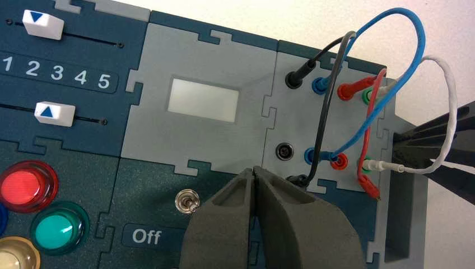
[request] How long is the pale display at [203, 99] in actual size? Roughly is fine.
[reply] 5 centimetres.
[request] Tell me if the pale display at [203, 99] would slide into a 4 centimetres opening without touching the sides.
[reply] Yep.
